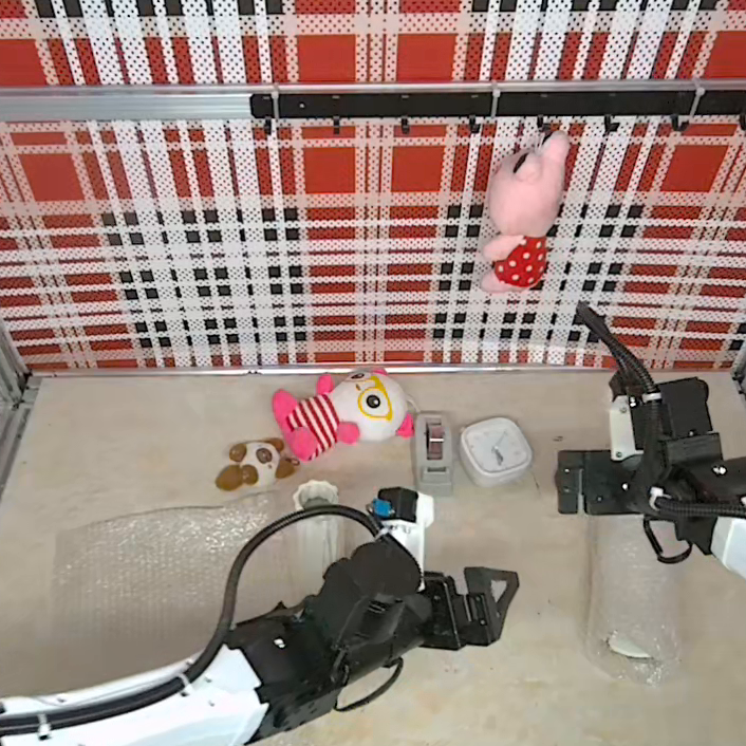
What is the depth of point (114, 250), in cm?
111.1
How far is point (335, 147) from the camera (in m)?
0.99
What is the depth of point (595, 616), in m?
0.91
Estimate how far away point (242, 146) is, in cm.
98.7
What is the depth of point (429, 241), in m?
1.11
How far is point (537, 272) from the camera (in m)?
1.02
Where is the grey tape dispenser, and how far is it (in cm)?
(437, 432), 109.0 cm
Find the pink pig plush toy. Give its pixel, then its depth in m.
(526, 190), 0.926 m
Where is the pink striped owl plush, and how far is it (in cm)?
(367, 406), 109.0 cm
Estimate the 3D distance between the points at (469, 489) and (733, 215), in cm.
52.3
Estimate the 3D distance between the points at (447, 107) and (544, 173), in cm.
13.9
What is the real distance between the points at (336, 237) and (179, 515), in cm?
44.6
